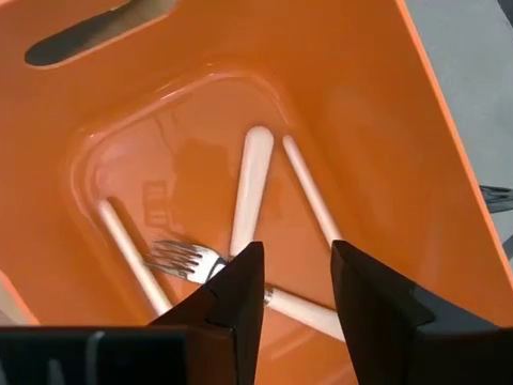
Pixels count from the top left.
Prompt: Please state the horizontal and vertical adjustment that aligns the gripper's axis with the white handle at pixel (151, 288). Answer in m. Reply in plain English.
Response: Aligning the claw with the white handle at pixel (151, 288) in the end effector's frame takes 0.085m left and 0.079m down.

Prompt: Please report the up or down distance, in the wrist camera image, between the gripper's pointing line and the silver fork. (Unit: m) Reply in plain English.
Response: To line the gripper up with the silver fork in its own frame, it must move 0.066m down.

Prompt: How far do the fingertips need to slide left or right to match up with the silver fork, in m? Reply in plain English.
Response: Centering the tool tip on the silver fork calls for a sideways translation of 0.062m left.

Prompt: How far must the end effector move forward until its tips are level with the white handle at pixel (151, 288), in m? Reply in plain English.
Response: Along where the gripper points, the separation between its tips and the white handle at pixel (151, 288) is 0.091m.

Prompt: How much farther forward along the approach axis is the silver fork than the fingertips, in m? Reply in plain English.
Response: Moving straight along its axis, the tool tip reaches the level of the silver fork after 0.101m.

